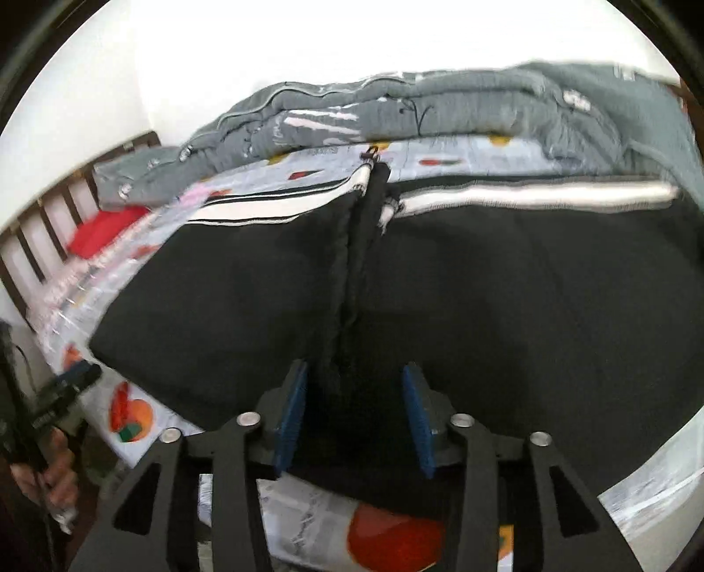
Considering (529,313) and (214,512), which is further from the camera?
(529,313)

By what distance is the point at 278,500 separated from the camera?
105 mm

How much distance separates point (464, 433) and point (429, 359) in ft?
0.184

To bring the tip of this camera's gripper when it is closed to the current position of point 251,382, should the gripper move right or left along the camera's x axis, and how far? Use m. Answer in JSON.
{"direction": "left", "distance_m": 0.059}

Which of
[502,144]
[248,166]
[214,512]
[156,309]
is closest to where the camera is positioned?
[214,512]

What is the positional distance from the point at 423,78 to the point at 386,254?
493 mm

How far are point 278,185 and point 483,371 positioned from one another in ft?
1.534

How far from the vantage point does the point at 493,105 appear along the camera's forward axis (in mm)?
367

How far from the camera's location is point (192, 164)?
0.636 m

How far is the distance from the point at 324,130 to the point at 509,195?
432 millimetres

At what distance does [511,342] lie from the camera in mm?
120

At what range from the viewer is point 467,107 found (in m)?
0.388

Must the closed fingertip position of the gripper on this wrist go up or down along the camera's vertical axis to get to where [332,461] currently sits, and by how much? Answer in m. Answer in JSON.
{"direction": "down", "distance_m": 0.038}

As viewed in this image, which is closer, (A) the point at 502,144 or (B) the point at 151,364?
(B) the point at 151,364

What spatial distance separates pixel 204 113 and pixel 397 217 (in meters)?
1.132

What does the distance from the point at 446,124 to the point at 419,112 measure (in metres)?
0.059

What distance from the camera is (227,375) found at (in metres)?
0.140

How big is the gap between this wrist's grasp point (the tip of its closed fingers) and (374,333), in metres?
0.023

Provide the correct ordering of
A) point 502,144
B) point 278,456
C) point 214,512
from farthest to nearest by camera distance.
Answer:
point 502,144 → point 278,456 → point 214,512

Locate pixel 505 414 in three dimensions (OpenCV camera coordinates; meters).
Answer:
(0.066, 0.051, 0.100)

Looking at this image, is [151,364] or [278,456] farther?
[151,364]

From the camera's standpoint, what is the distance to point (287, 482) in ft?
0.374

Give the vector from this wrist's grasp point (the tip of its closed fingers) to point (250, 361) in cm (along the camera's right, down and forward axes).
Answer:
(-6.2, -0.1, 1.5)

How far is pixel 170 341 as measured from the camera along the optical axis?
6.50 inches

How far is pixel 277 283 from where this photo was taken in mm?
178

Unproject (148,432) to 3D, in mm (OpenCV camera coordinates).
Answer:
(-152, 97, 137)

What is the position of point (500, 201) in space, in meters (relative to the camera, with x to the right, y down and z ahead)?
(0.127, -0.086, 0.204)
